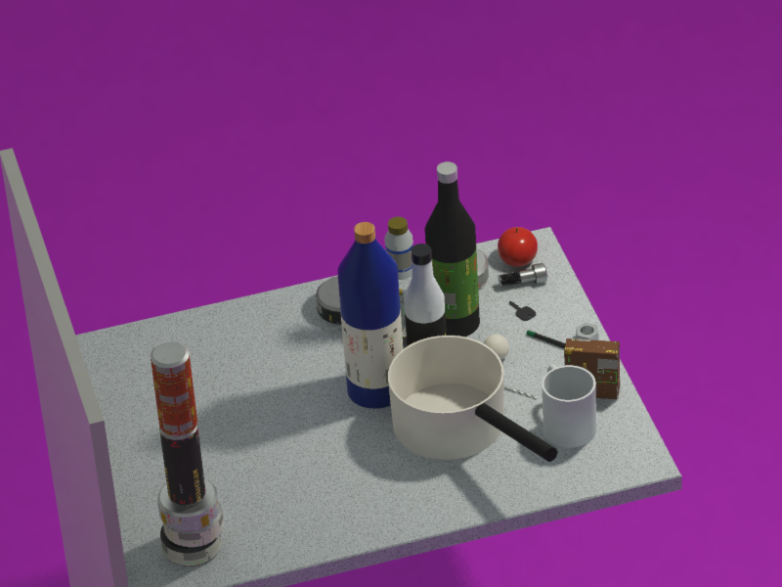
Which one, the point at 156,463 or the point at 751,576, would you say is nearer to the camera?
the point at 156,463

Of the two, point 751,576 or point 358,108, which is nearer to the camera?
point 751,576

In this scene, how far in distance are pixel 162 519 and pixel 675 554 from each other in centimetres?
128.7

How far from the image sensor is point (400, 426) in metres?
4.873

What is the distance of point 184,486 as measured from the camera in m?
4.640

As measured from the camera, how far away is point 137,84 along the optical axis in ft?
22.255

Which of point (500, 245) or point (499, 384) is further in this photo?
point (500, 245)

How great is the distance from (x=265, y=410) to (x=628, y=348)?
50.51 inches

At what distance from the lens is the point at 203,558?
471.7cm

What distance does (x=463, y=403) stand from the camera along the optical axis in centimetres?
495.1

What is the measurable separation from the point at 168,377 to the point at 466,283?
0.663 metres

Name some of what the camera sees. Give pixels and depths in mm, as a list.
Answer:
- box [596,363]: 4904 mm

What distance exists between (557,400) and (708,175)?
172.9 centimetres

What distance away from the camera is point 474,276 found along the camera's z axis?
16.450ft

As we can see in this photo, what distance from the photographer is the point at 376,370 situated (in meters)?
4.909

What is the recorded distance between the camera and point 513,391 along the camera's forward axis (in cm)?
497.1

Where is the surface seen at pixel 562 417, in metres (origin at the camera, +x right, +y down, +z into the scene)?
(0.249, 0.180, 4.834)

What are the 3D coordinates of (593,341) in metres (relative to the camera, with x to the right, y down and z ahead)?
(0.299, 0.071, 4.910)
